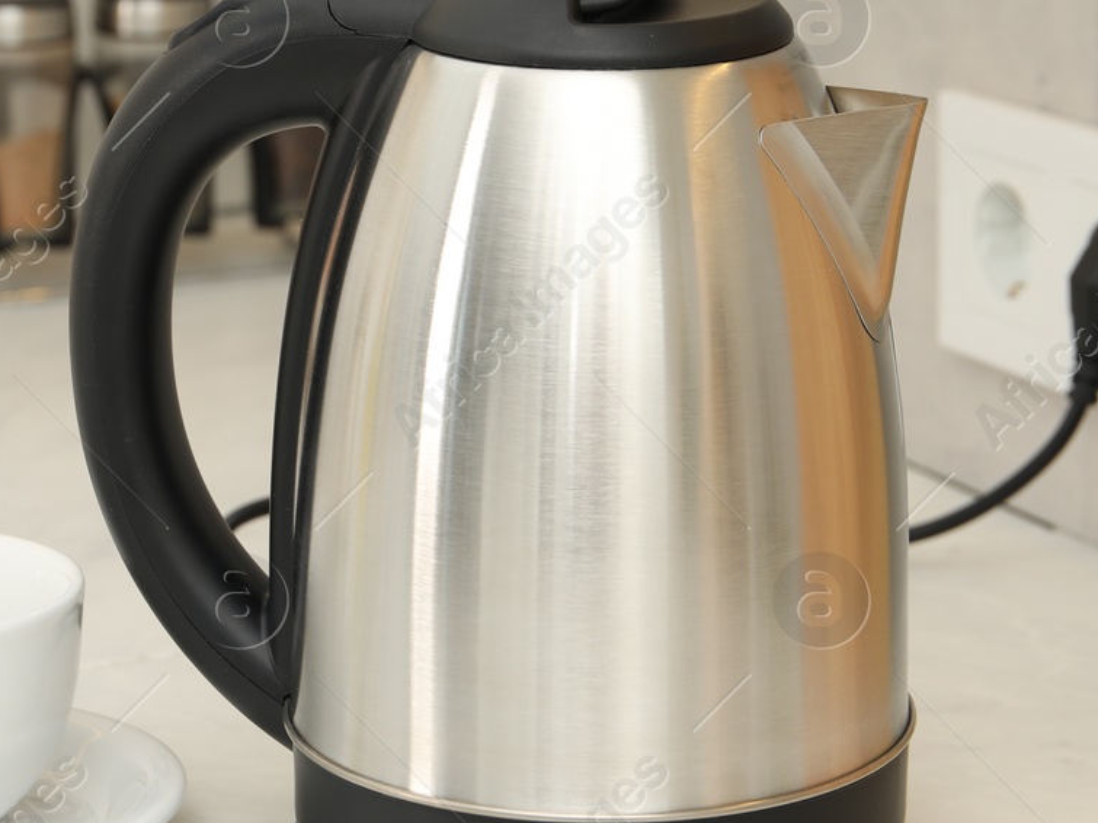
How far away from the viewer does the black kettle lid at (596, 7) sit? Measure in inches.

Depth: 30.7 in.

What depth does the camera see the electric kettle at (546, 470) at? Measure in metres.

The depth is 0.775 m.

